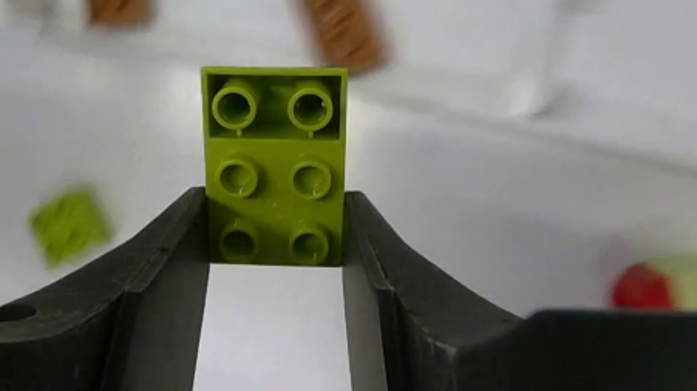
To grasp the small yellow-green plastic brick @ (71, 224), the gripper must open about 1.4 inches.
